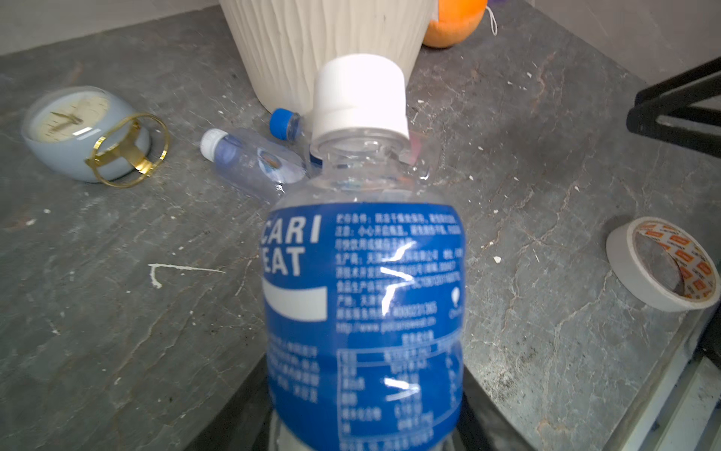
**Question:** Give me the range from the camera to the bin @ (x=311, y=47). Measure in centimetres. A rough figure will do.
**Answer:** 22 centimetres

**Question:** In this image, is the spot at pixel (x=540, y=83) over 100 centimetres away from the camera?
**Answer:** No

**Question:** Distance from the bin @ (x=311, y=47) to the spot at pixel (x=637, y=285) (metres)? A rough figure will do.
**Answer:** 0.39 metres

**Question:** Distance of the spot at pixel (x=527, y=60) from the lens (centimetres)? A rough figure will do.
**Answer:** 43 centimetres

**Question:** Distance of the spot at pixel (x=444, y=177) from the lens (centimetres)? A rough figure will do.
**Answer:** 31 centimetres

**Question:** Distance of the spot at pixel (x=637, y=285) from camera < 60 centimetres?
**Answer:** Yes

